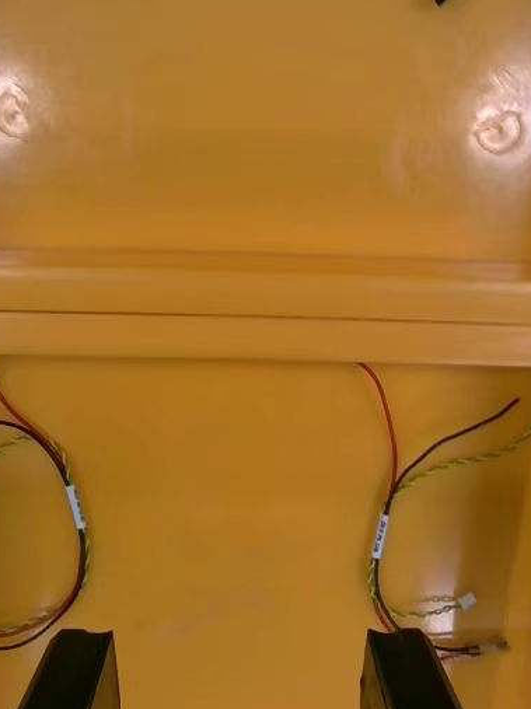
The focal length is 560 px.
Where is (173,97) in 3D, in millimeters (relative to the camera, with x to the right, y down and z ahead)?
(-39, -109, 236)

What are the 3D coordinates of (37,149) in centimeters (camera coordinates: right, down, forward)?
(-9.9, -8.9, 23.7)

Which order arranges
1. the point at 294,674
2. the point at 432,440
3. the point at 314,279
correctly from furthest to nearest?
the point at 294,674 > the point at 432,440 > the point at 314,279

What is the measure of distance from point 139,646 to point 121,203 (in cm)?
22.9

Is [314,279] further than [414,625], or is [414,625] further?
[414,625]

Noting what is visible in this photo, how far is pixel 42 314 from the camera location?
18.8 centimetres

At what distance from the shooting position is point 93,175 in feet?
0.790

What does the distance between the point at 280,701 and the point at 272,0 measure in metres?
0.347

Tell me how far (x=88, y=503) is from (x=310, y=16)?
0.243 m

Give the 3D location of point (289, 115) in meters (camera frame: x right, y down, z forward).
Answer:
(0.010, -0.102, 0.241)

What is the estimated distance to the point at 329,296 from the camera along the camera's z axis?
19.2cm

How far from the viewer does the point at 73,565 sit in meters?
0.277

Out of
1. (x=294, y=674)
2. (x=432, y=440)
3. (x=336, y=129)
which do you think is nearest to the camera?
(x=336, y=129)

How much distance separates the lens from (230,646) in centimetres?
29.2

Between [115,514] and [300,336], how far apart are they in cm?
14.6

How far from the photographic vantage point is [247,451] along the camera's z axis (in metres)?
0.270

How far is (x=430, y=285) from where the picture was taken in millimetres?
193

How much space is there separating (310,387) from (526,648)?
17.8 centimetres

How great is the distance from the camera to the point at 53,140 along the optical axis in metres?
0.237

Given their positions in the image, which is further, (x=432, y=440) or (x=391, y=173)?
(x=432, y=440)

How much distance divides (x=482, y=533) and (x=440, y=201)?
0.168 metres

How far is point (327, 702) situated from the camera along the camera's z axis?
0.993ft

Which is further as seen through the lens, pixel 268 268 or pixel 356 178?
pixel 356 178
